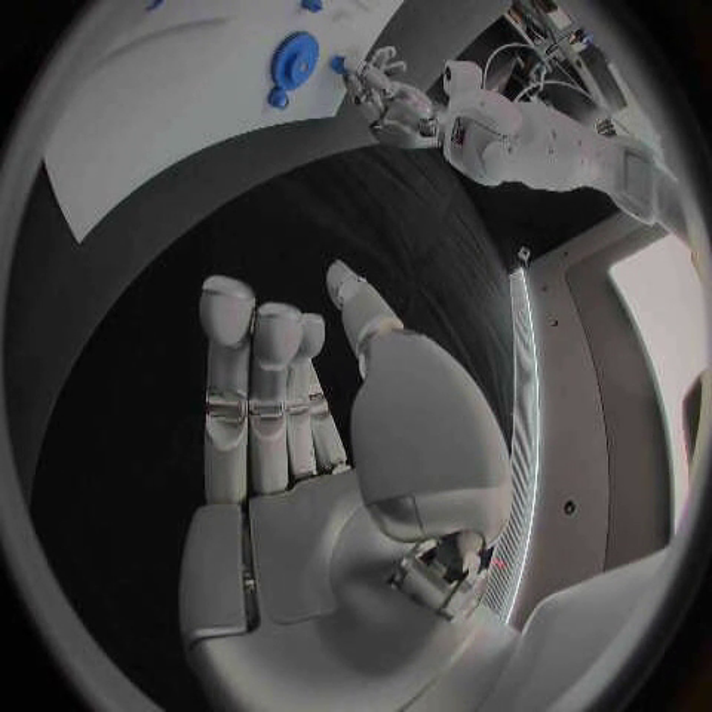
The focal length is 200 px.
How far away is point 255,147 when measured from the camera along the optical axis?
208 millimetres

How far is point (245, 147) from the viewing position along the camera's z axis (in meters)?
0.193
